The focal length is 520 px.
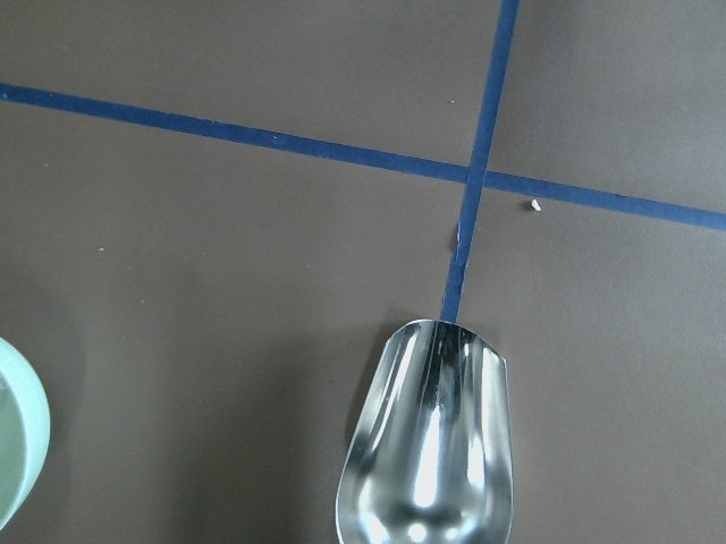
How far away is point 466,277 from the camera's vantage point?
1.043 ft

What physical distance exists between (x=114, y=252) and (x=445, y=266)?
201 millimetres

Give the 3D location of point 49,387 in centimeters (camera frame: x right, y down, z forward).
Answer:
(-19.4, 7.2, 32.3)

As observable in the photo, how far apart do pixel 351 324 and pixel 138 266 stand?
0.439 ft

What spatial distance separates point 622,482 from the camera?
1.058 ft

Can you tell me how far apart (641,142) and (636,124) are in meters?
0.011

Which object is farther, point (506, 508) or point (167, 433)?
point (167, 433)

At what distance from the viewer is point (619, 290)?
0.318 m

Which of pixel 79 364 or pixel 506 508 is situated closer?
pixel 506 508

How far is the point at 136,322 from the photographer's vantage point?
0.321 metres

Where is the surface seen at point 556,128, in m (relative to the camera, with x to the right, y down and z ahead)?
(0.115, -0.085, 0.314)

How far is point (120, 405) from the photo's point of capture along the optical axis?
323 mm

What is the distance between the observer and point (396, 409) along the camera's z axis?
304mm

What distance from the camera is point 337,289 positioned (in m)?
0.319

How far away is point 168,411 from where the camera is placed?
0.323 metres

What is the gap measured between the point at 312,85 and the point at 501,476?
25.5 cm

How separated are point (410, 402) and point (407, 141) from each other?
0.509ft

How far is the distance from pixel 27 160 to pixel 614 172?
1.161ft

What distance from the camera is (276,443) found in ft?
1.060

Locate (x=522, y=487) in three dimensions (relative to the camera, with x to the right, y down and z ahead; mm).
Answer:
(98, 135, 325)
